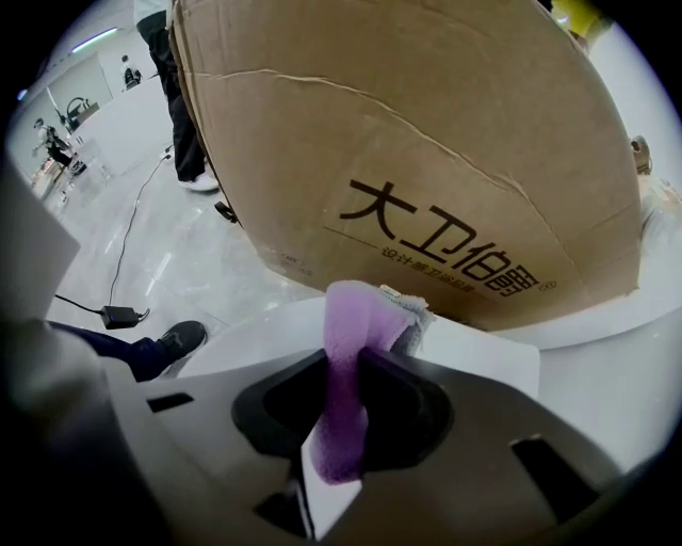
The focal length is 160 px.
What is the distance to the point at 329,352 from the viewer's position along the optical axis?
98mm

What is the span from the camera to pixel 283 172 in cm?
16.8

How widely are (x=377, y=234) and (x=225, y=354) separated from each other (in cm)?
22.1

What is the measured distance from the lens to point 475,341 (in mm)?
142

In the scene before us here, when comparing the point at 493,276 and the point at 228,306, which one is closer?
the point at 493,276

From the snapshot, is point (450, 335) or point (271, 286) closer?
point (450, 335)

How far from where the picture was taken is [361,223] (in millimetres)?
208

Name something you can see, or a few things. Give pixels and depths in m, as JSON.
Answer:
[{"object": "purple cloth", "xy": [357, 315], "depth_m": 0.106}, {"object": "cardboard box", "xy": [426, 140], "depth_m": 0.100}]

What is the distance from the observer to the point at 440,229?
174 mm

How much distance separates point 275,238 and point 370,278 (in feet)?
0.707

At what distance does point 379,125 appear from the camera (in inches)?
4.01

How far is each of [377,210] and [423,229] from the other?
6.2 cm

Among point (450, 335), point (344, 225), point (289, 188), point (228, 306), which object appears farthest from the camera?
point (228, 306)

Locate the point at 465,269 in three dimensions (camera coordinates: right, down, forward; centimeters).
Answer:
(18.7, -0.5, 21.4)

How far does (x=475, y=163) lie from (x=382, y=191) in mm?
93

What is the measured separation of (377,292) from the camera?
0.384 feet

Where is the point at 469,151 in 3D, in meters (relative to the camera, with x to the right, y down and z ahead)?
(0.103, -0.098, 0.093)

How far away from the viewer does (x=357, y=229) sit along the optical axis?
22.1cm
